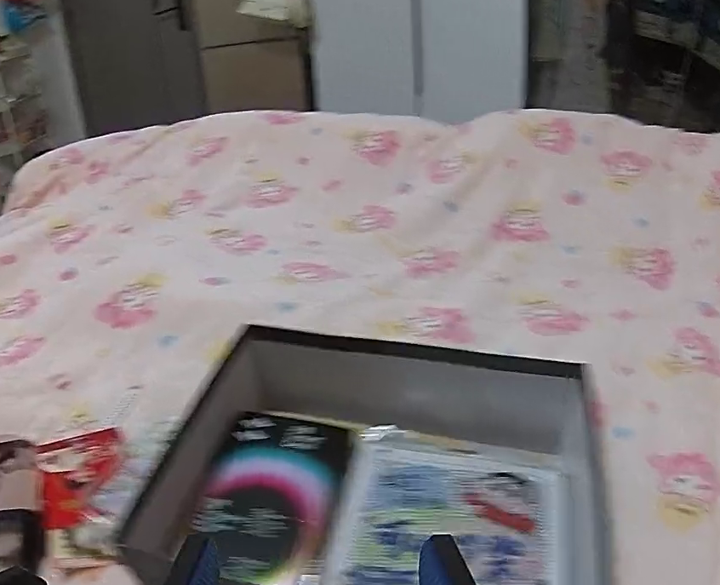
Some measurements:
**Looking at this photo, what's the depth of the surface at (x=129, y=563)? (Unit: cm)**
around 26.9 cm

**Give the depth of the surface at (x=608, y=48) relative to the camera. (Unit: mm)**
around 1629 mm

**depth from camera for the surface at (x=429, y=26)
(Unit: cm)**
around 174.4 cm

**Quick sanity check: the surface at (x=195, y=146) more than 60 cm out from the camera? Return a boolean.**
true

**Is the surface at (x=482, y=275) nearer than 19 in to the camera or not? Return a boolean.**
false

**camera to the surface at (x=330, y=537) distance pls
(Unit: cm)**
around 33.9 cm

